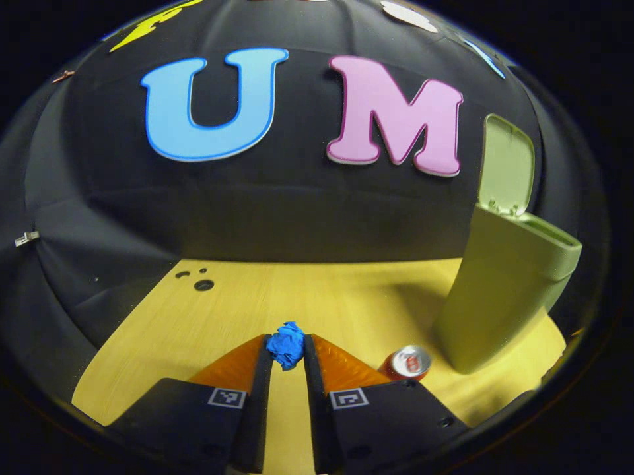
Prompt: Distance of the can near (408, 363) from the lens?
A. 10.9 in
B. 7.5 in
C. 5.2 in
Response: B. 7.5 in

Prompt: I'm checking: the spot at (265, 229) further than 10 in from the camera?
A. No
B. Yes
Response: B. Yes

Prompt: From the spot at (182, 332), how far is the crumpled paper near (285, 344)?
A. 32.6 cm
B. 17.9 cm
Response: A. 32.6 cm

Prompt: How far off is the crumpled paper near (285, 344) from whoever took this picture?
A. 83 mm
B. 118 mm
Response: B. 118 mm

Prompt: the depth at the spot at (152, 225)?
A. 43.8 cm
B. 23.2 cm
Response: A. 43.8 cm

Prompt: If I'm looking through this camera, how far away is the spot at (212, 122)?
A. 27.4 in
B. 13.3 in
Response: B. 13.3 in

